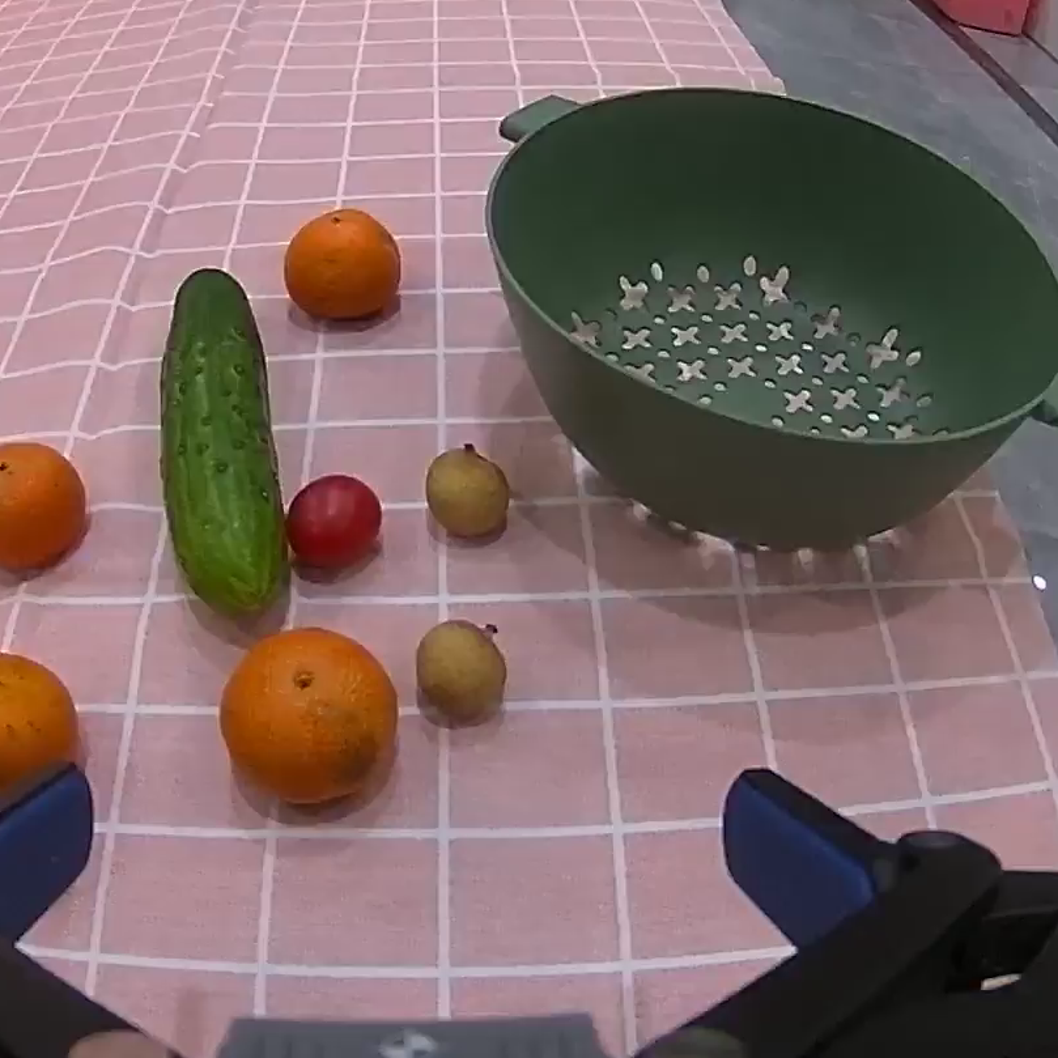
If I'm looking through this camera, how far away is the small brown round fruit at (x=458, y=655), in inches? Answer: It's 10.6 inches away.
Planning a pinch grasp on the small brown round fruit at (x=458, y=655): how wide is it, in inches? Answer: Maybe 1.0 inches.
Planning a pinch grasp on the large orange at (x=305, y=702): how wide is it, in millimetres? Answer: The large orange at (x=305, y=702): about 45 millimetres.
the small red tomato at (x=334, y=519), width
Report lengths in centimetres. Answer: Roughly 2.9 centimetres.
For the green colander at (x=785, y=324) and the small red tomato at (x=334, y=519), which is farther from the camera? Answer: The green colander is further away.
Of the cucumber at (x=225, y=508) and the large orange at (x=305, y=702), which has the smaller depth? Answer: I'd say the large orange.
